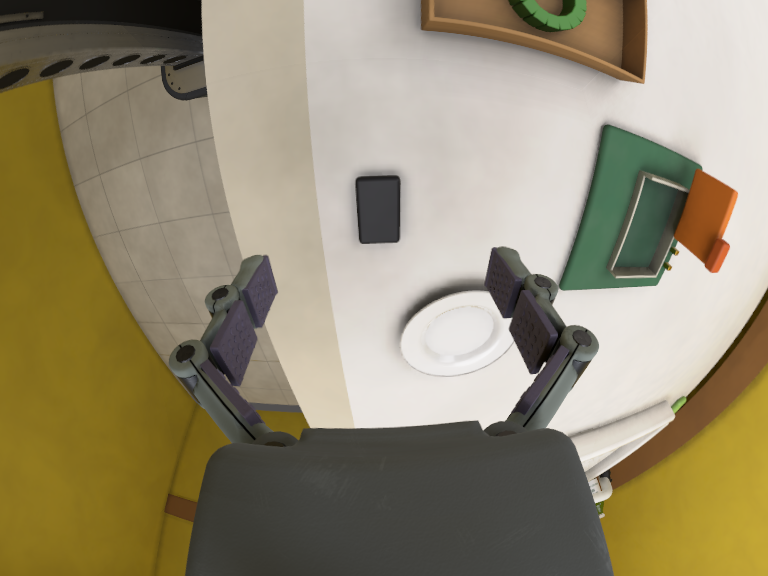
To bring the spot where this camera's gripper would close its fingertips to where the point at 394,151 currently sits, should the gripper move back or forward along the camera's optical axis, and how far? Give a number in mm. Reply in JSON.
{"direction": "forward", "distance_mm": 38}

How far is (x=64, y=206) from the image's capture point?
0.749 meters

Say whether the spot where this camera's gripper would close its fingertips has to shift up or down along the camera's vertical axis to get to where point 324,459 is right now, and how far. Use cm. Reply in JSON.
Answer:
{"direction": "down", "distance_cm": 4.0}

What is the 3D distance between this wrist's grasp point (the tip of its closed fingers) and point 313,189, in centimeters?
9.1

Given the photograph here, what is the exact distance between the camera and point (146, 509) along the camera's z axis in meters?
1.002

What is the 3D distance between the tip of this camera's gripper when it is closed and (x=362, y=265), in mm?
93

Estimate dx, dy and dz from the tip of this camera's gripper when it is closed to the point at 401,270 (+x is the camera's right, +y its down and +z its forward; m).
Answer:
(0.016, -0.005, 0.096)

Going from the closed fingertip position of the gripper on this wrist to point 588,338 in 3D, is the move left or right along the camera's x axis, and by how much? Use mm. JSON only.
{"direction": "right", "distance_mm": 71}

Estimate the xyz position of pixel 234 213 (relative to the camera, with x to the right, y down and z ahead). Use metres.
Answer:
(-0.113, -0.056, 0.197)

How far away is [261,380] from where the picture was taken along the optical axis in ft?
5.483

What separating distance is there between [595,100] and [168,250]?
147.2cm

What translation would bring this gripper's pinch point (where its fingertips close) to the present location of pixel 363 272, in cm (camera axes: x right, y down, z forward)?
(-1.5, -0.3, 9.6)

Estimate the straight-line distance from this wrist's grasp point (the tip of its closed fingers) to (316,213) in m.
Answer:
0.090

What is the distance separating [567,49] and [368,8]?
12.1 centimetres

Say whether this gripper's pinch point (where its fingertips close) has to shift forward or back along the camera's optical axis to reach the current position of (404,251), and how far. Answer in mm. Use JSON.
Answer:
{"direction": "forward", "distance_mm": 85}

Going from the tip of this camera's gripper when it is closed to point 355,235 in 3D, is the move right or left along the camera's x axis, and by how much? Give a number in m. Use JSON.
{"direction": "left", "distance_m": 0.020}

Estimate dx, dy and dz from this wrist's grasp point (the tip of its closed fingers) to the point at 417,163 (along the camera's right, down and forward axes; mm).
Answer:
(24, -74, 43)

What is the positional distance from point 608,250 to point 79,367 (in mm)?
1871

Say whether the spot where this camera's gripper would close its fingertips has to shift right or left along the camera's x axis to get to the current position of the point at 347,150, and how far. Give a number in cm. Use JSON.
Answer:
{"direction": "left", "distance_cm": 2.2}

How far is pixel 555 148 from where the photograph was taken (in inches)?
6.81
